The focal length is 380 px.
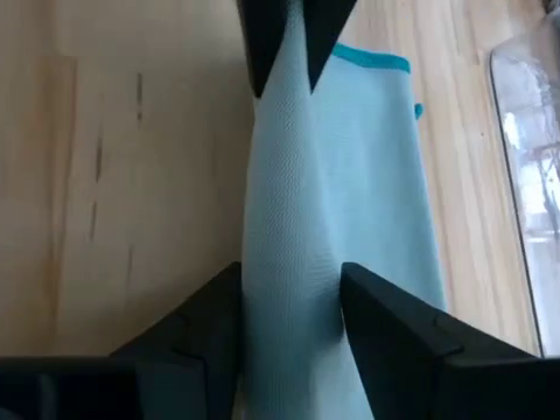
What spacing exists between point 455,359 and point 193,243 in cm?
6.7

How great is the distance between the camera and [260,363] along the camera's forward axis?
87mm

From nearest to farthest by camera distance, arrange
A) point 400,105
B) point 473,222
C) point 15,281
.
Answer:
point 15,281
point 400,105
point 473,222

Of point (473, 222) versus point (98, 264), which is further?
point (473, 222)

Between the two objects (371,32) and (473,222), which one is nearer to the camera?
(371,32)

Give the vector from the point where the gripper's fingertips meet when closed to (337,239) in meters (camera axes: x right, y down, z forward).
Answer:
(0.012, -0.010, 0.011)

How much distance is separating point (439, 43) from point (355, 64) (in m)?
0.088

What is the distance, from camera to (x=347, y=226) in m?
0.125

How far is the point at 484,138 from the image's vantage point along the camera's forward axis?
216mm

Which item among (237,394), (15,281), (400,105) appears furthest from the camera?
(400,105)

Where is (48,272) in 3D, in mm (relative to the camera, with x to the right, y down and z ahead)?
(-50, 14, 80)

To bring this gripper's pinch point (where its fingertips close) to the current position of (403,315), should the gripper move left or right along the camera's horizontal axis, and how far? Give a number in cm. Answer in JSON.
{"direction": "right", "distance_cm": 1.7}

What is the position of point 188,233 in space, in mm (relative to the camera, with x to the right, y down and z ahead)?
(-25, 6, 100)

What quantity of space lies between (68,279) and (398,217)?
0.109 metres

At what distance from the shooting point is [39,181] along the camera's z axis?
0.082 metres

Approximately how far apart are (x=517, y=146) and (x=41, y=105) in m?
0.251

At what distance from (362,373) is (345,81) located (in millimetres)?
100

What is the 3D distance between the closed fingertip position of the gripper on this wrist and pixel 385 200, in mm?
49

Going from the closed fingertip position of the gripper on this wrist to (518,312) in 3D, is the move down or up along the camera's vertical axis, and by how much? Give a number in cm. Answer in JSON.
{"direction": "down", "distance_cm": 3.5}

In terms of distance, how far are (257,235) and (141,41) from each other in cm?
6.3

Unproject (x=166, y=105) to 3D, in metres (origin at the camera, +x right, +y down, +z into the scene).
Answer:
(-0.031, -0.029, 0.103)

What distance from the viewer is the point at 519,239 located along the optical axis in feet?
0.718

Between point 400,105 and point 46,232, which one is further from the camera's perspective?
point 400,105

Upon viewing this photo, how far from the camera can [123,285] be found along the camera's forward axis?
8.8cm

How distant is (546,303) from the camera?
0.221m

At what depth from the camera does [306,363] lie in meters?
0.089

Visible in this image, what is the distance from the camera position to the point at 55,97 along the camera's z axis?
8.7 cm
